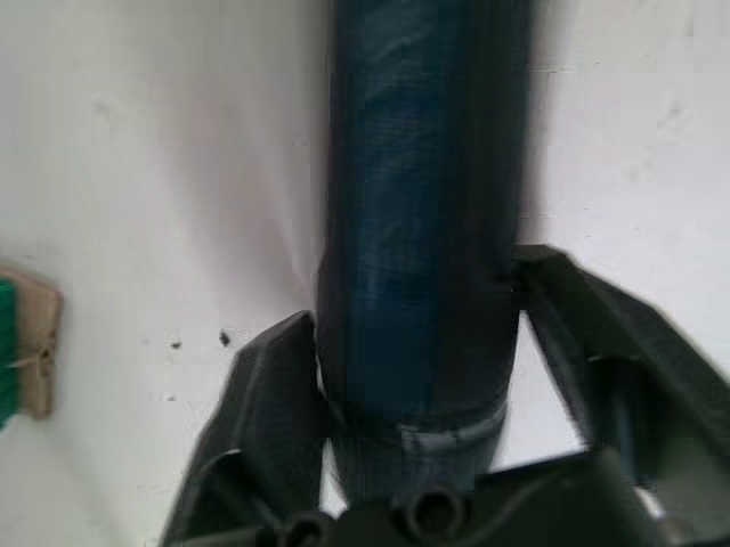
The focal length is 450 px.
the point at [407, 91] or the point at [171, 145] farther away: The point at [171, 145].
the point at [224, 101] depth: 0.093 meters.
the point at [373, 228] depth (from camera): 0.076 meters.
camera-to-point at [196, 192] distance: 0.102 meters.
